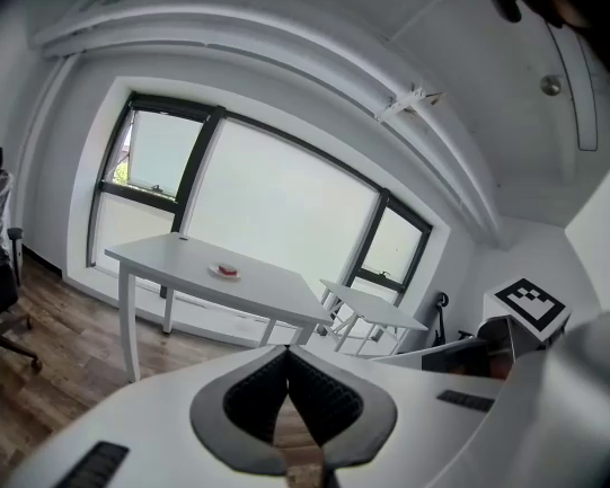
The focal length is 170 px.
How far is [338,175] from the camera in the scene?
146.1 cm

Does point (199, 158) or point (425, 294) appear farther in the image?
point (425, 294)

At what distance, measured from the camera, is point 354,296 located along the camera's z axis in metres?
1.157

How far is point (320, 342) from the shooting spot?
1577 millimetres

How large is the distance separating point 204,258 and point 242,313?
0.913m

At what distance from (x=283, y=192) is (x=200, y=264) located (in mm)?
936

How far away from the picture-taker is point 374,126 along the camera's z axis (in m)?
1.103

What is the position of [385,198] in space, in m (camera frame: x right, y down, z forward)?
(0.761, -0.434, 1.554)

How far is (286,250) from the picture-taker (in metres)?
1.430

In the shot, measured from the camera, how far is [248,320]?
1364 millimetres

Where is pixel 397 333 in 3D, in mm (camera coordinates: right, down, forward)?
(1084, 993, 1693)

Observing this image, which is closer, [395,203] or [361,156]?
[361,156]

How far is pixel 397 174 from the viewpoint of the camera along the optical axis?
1272mm

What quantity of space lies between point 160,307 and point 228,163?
1235 mm

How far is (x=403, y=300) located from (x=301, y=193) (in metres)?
1.653

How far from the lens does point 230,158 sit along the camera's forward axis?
3.860 feet

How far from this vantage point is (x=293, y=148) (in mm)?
1310

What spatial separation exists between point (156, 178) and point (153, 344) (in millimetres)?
1280

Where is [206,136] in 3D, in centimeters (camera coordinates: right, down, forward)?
(-68.9, -80.3, 102.5)

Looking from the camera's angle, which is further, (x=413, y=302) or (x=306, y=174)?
(x=413, y=302)

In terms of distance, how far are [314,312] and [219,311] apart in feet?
3.603
